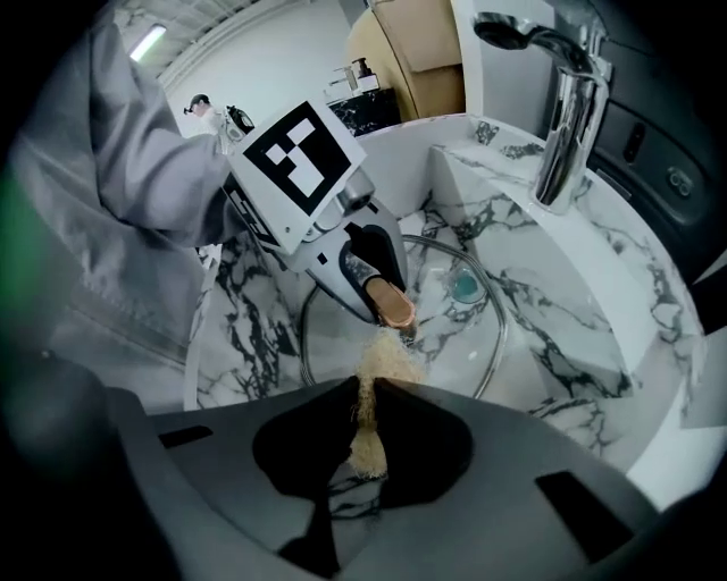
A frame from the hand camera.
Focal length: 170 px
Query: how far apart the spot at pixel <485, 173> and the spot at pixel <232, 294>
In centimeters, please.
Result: Around 33.1 cm.
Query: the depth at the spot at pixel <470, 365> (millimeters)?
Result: Around 191 mm.
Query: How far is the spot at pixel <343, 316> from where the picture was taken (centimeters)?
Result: Around 27.0 cm.
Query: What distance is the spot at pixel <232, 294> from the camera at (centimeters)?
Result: Around 16.1 cm.
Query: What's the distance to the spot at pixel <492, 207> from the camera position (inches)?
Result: Around 6.6 in.
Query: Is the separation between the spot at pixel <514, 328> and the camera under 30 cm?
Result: Yes.
